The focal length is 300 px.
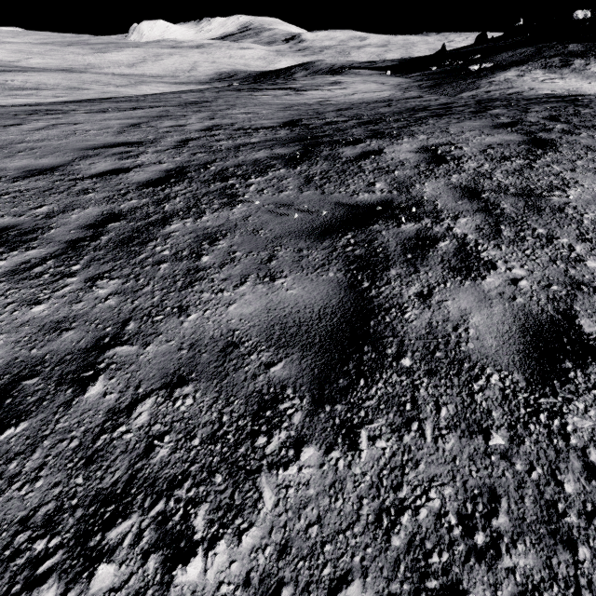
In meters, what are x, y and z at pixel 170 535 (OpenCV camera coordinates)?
(-0.47, 0.88, 1.10)

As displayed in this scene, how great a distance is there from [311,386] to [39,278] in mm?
2470

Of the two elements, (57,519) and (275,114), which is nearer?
(57,519)

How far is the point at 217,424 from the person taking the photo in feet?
4.66

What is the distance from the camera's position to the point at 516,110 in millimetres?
8148

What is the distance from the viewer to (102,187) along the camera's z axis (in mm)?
4203

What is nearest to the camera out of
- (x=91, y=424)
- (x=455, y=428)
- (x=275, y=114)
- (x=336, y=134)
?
(x=455, y=428)

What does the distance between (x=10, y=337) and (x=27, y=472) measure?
1.09m

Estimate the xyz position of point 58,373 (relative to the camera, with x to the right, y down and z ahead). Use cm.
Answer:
(-137, 43, 171)

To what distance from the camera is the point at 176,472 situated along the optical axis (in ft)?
4.15

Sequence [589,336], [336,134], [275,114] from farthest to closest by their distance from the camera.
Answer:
[275,114] > [336,134] > [589,336]

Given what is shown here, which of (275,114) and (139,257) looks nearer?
(139,257)

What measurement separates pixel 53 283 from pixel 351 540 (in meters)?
2.74

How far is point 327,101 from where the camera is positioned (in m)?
14.4

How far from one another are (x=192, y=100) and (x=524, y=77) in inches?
753

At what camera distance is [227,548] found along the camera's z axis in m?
1.06

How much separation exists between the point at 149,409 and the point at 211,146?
5.96 metres

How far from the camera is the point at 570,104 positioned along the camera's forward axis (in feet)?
28.5

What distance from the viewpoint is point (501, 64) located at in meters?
24.7

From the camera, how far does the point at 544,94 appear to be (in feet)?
41.8

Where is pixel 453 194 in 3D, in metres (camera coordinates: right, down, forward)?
(1.79, -1.19, 3.41)

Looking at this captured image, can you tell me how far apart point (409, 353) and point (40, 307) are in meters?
2.58
